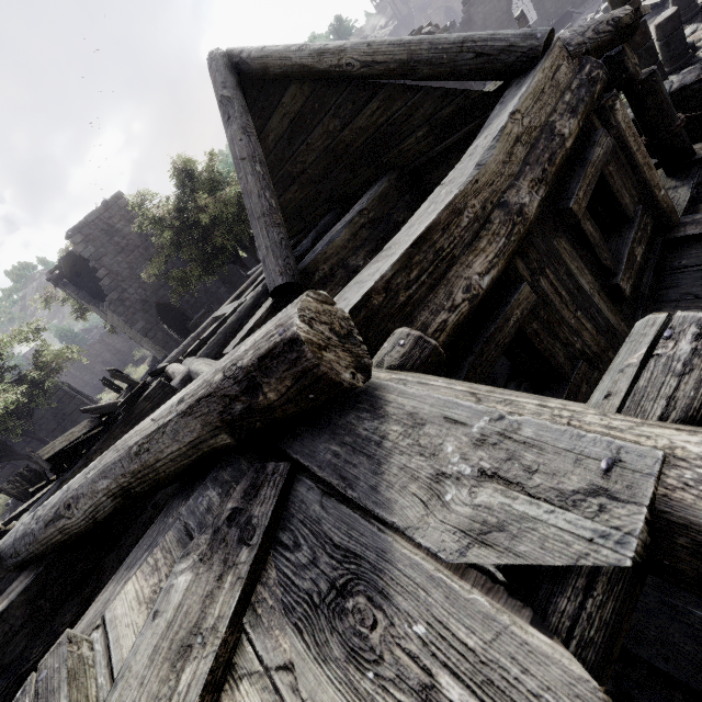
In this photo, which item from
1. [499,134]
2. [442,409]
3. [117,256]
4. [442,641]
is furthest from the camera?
[117,256]

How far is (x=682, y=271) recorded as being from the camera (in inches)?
176

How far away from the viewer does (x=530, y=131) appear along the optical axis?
3379 mm

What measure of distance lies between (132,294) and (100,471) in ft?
74.6

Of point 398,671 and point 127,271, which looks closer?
point 398,671

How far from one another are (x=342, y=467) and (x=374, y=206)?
16.3ft

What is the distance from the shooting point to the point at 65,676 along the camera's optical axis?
4.16 ft

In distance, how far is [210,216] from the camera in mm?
15969

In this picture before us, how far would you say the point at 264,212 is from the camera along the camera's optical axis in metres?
4.75

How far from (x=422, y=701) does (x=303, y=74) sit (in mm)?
6799

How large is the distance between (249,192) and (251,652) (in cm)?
505

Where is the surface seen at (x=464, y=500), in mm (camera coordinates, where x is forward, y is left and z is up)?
(1009, -326, -430)

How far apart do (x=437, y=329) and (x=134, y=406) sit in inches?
270

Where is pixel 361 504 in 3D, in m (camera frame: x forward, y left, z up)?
(1.19, -0.04, -0.52)

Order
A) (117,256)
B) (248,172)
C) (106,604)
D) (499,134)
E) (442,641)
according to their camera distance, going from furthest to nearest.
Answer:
(117,256), (248,172), (499,134), (106,604), (442,641)

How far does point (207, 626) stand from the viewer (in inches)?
45.1

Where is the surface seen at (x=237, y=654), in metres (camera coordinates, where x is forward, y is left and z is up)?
(1.10, 0.35, -0.95)

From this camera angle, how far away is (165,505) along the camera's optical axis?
374cm

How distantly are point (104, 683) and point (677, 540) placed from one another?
1908mm

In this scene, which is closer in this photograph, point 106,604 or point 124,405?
point 106,604

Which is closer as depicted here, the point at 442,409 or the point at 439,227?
the point at 442,409

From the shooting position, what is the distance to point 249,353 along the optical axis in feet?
4.78

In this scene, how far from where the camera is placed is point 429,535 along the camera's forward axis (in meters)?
1.00
